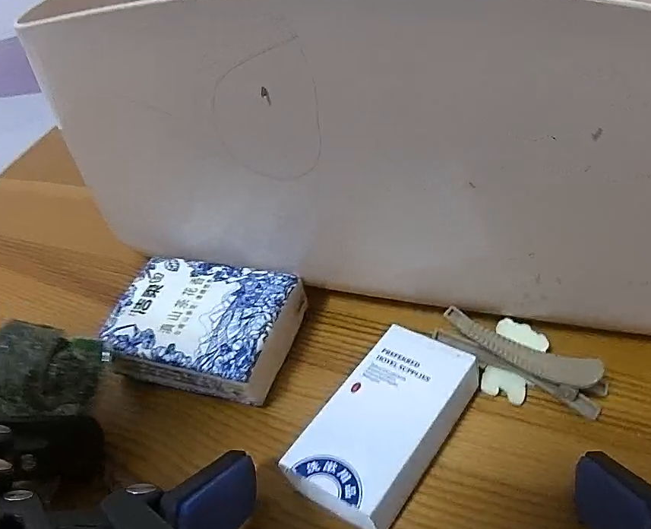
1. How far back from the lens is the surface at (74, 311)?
23.6 centimeters.
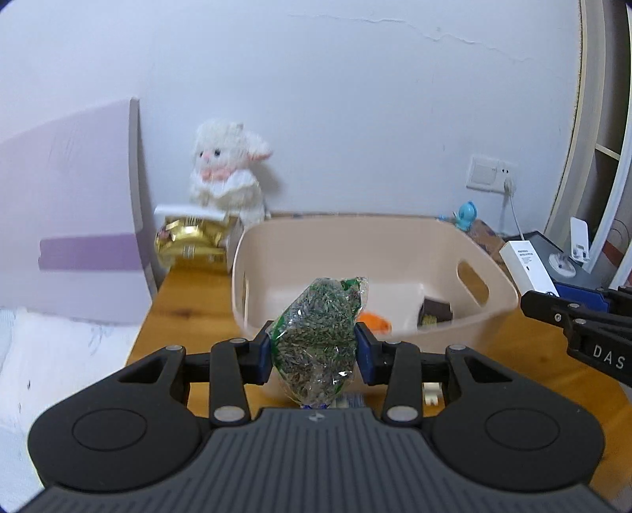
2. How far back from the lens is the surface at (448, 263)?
40.9 centimeters.
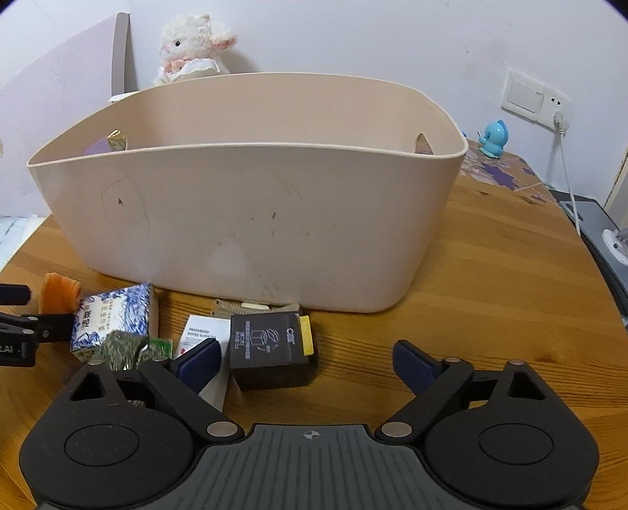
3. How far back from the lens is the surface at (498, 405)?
5.7 centimeters.
